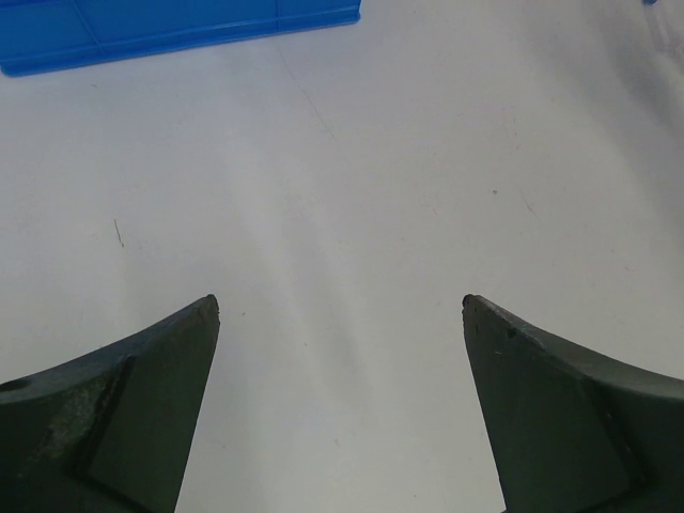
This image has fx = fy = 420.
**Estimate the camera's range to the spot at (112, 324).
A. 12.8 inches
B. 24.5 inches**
A

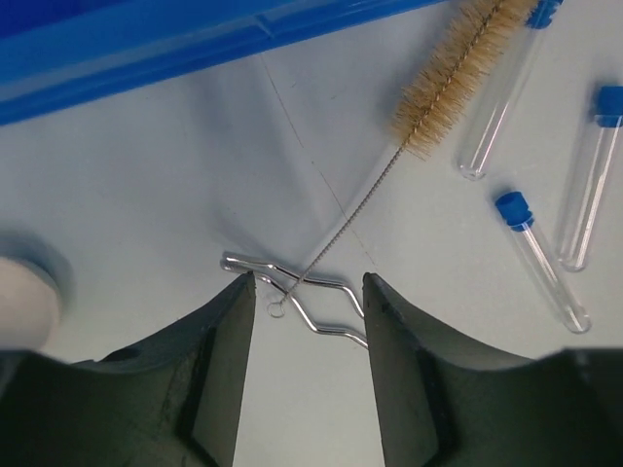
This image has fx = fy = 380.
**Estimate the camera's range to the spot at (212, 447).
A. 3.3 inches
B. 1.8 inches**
A

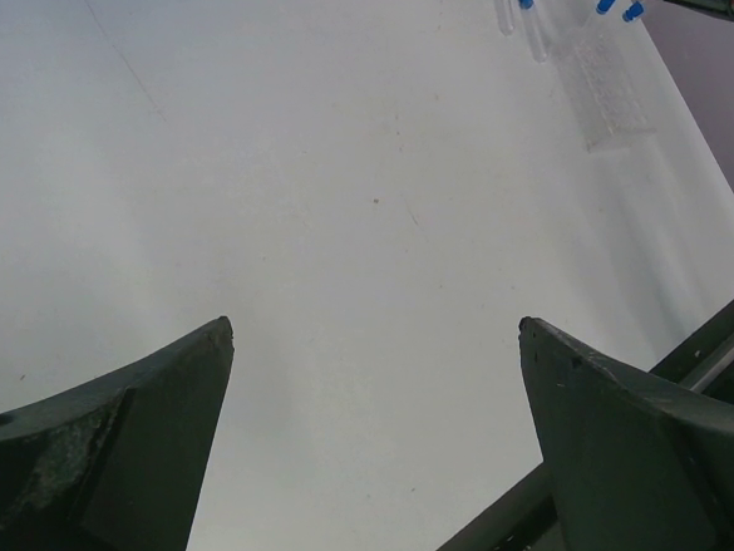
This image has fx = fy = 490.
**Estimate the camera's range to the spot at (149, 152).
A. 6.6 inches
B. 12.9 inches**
B

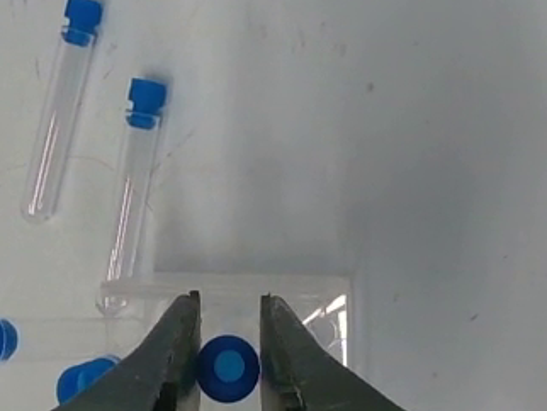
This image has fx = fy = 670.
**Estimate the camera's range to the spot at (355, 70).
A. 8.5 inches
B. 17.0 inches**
A

